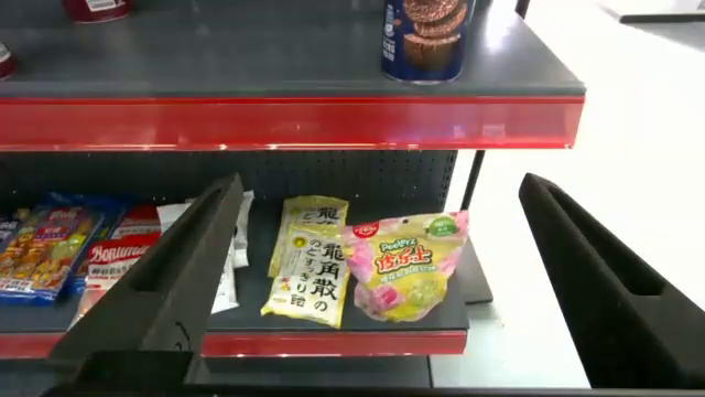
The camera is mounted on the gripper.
**From where this photo was taken, how far away is the yellow packet @ (x=308, y=259)? Use a full sentence.**
Relative to the camera, the yellow packet @ (x=308, y=259) sits at a depth of 65.4 cm.

**From where this photo was taken, how far away is the spot at pixel (x=570, y=44)? Use a full sentence.**
Relative to the camera, the spot at pixel (x=570, y=44) sits at a depth of 264.4 cm.

**From where this photo was taken, how far away is the navy can @ (x=427, y=40)? Use a full sentence.**
Relative to the camera, the navy can @ (x=427, y=40) sits at a depth of 25.5 cm.

**From where this photo was taken, how far away is the green-pink bag @ (x=410, y=265)? Use a full sentence.**
Relative to the camera, the green-pink bag @ (x=410, y=265) sits at a depth of 53.3 cm.

**From where this photo was taken, how far away is the spot at pixel (x=411, y=56)? Use a full sentence.**
Relative to the camera, the spot at pixel (x=411, y=56) sits at a depth of 26.4 cm.

**From where this photo was taken, how far away is the spot at pixel (x=637, y=280)? Use a full sentence.**
Relative to the camera, the spot at pixel (x=637, y=280) sits at a depth of 8.3 cm.

**Compute the norm of the vector from the green-pink bag @ (x=410, y=265) to the spot at pixel (x=411, y=56). Use a full sentence.**
The direct distance between the green-pink bag @ (x=410, y=265) and the spot at pixel (x=411, y=56) works out to 33.8 cm.

**Calculate the distance from the navy can @ (x=427, y=40) to the yellow packet @ (x=308, y=259). Use a full sentence.**
Going straight from the navy can @ (x=427, y=40) to the yellow packet @ (x=308, y=259) covers 47.5 cm.

